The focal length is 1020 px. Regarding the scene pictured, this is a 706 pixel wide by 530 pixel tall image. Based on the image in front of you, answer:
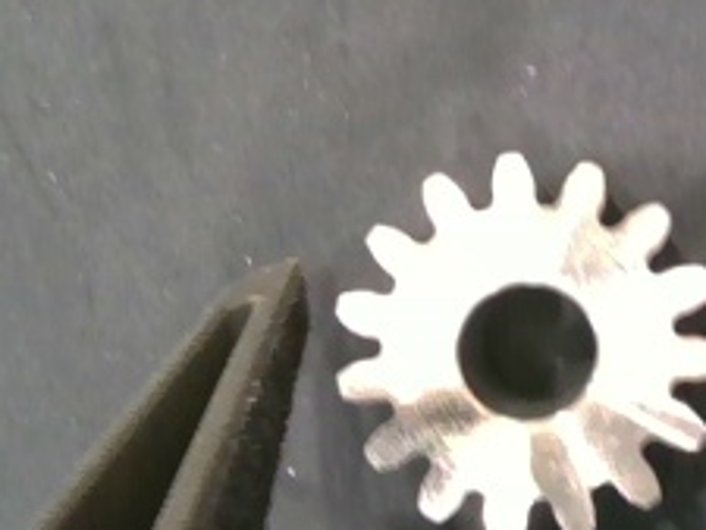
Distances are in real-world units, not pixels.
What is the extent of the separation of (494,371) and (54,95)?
7.0cm

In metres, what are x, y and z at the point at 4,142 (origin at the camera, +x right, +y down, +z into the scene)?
(-0.045, -0.016, 0.147)

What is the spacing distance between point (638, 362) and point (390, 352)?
0.092 ft

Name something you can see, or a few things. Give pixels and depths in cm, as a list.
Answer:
- planetary gear (528,349): 12.5 cm

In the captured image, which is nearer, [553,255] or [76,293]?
[553,255]

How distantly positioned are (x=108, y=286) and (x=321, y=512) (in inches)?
1.64

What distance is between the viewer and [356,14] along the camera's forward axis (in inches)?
5.36

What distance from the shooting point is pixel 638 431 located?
0.111 meters

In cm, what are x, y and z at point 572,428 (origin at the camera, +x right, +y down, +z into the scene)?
(2.5, 1.9, 11.3)

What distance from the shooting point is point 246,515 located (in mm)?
96

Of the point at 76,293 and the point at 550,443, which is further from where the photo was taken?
the point at 76,293

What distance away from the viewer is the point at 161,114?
0.142 metres

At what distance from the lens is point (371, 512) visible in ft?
0.447

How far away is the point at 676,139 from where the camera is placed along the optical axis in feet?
0.416

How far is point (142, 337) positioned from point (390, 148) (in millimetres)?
42

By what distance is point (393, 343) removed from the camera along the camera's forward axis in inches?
4.58

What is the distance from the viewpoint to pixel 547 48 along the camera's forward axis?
0.428 ft
